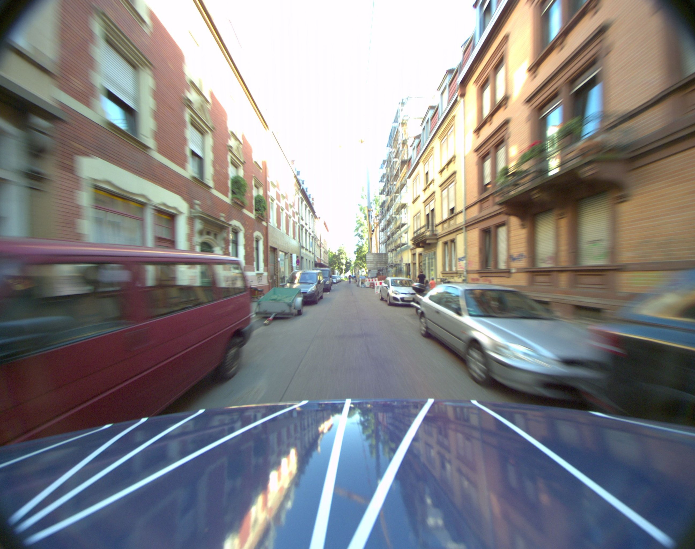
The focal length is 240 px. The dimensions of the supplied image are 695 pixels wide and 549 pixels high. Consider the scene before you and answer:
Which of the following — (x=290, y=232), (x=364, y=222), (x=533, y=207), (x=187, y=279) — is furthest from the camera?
(x=364, y=222)

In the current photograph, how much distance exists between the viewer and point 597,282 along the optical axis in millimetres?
6182

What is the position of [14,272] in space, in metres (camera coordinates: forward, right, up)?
(1.52, -2.08, 0.03)

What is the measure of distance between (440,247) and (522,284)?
314 inches

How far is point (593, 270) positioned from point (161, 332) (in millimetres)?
9167

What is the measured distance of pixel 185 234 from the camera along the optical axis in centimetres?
856

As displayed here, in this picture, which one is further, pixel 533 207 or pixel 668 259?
pixel 533 207

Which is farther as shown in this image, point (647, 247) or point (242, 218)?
point (242, 218)

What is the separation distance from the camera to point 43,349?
189cm

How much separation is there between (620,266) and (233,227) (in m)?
14.0

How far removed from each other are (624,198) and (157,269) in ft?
28.9

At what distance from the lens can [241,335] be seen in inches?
162

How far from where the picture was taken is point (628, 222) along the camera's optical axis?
215 inches

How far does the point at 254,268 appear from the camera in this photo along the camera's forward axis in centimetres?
1484

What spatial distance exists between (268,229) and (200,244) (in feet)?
25.5

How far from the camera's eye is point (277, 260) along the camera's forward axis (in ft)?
64.9

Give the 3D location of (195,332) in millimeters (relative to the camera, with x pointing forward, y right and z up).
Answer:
(2838, -1778, -642)

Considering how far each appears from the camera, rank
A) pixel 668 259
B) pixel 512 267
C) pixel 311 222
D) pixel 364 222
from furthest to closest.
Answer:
pixel 364 222 > pixel 311 222 > pixel 512 267 > pixel 668 259

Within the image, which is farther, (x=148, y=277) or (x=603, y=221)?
(x=603, y=221)

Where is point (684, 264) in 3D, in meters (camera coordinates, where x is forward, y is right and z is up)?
(4.55, 6.27, 0.23)

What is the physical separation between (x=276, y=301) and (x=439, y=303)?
613 centimetres

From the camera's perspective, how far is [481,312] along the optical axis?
18.9ft

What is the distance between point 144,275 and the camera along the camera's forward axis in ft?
7.45
